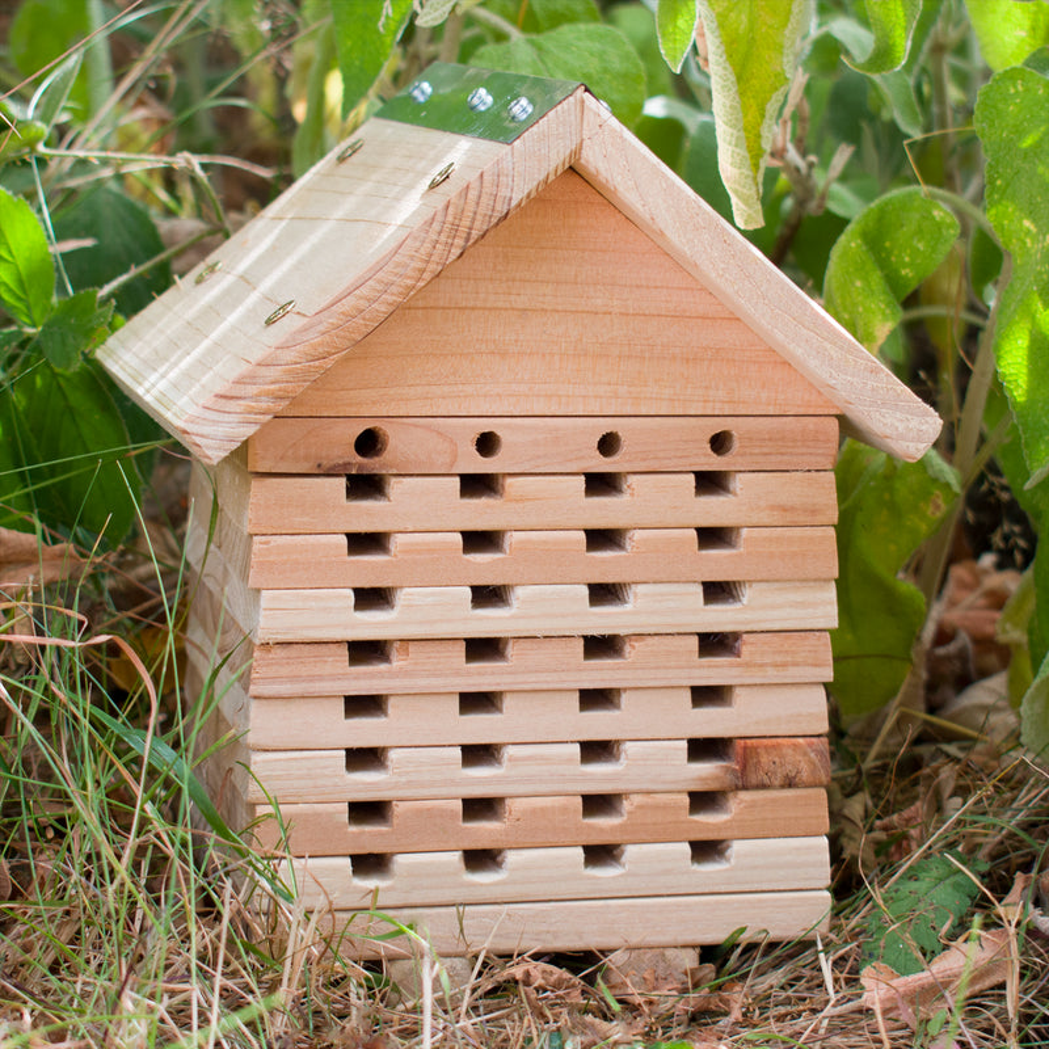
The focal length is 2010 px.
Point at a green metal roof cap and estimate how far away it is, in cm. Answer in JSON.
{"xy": [475, 101], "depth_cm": 58.1}
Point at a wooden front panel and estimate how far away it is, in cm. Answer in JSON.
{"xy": [547, 442], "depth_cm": 56.9}
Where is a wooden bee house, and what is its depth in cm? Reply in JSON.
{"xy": [513, 531], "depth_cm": 57.3}
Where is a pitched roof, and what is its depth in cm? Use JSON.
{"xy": [426, 228], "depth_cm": 52.7}
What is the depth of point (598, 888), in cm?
59.4
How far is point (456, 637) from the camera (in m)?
0.576
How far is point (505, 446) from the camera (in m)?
0.567
